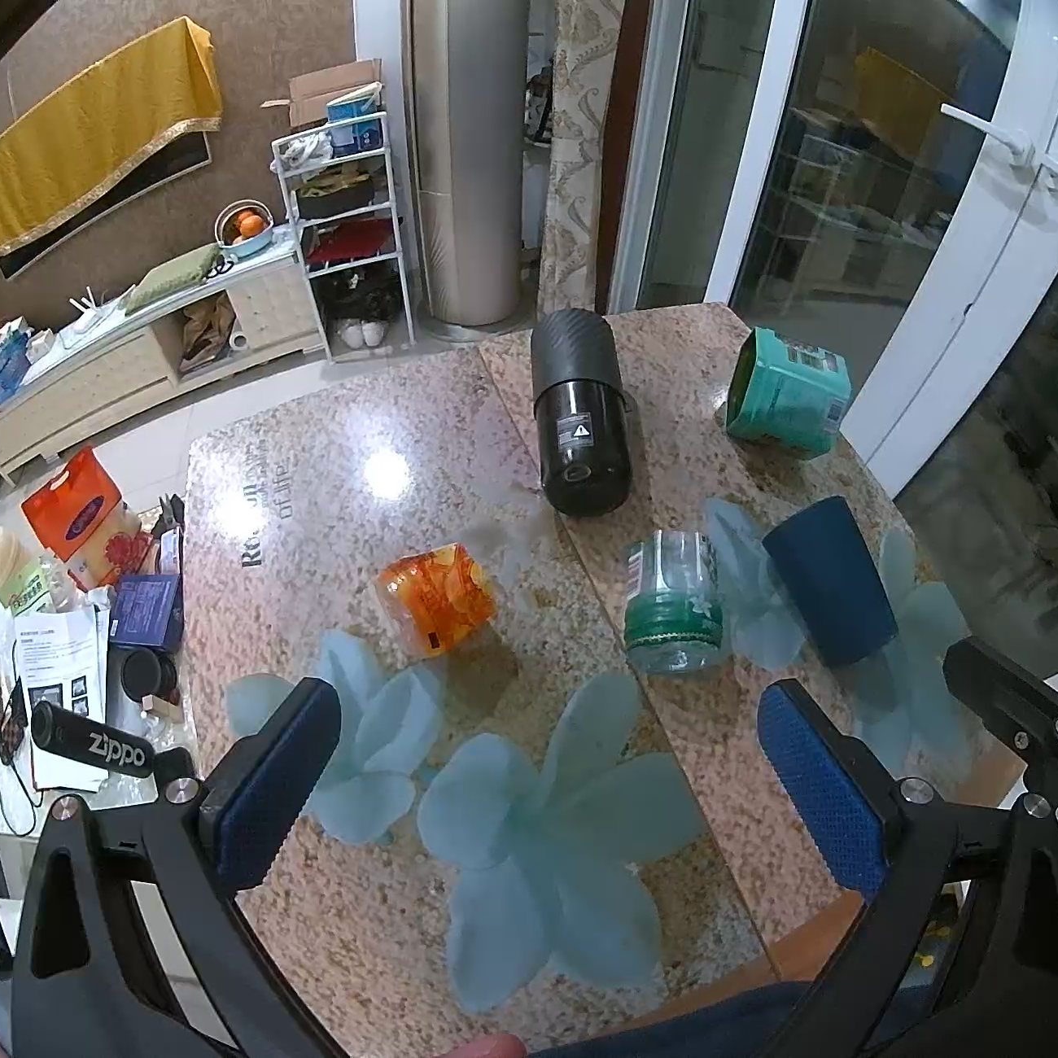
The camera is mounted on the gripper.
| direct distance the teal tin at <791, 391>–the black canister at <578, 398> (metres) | 0.183 |
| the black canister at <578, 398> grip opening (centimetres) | 7.0 |
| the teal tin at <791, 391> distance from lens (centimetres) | 37.6 |
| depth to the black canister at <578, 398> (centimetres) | 36.9 |
